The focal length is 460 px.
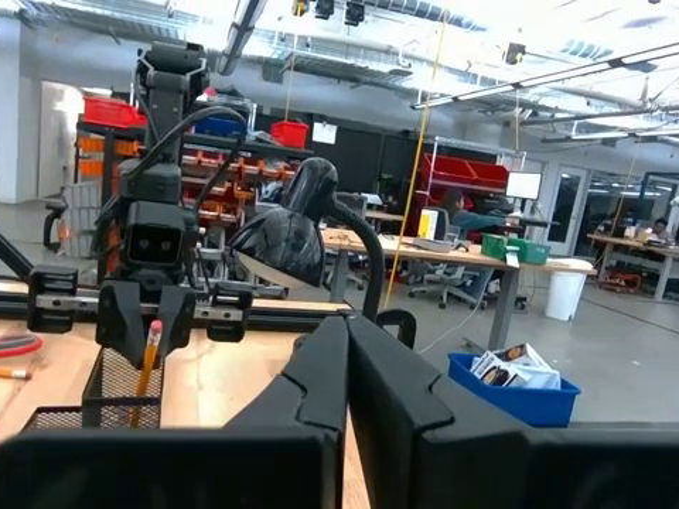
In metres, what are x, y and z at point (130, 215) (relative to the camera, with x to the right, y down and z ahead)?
(-0.177, -0.033, 0.375)

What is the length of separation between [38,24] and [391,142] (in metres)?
3.621

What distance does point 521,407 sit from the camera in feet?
6.968

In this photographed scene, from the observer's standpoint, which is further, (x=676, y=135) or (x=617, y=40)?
(x=676, y=135)

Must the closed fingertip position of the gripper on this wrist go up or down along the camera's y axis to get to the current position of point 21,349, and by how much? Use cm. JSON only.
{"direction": "down", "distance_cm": 9.5}

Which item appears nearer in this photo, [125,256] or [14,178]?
[125,256]

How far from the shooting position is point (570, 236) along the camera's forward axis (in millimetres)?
5145

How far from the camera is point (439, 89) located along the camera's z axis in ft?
16.355

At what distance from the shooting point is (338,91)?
4768mm

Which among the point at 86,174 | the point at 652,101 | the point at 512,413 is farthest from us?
the point at 652,101

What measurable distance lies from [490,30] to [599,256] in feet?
9.029

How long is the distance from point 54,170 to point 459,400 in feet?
17.517

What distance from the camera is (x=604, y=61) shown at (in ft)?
14.645

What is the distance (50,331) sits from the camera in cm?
35.5

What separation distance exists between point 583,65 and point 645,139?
1298mm

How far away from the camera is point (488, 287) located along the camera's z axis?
4082mm

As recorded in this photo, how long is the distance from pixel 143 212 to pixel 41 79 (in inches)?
200.81

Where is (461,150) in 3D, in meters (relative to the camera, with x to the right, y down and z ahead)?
(1.271, -1.095, 4.961)

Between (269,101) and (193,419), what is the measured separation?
459.8cm

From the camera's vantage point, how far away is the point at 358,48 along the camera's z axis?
15.252ft

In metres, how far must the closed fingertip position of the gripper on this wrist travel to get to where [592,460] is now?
0.076

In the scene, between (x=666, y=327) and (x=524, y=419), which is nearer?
(x=524, y=419)

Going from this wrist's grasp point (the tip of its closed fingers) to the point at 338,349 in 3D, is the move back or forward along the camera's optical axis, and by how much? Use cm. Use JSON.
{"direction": "back", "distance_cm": 2.6}

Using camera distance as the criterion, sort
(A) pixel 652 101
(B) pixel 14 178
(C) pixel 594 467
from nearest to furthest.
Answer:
(C) pixel 594 467 < (B) pixel 14 178 < (A) pixel 652 101

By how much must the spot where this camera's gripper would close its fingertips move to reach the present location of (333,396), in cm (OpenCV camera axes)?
(-0.2, 0.2, -4.3)

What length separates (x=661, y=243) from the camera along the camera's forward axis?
196.55 inches

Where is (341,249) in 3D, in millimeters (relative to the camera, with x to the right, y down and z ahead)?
(4, -25, 2308)
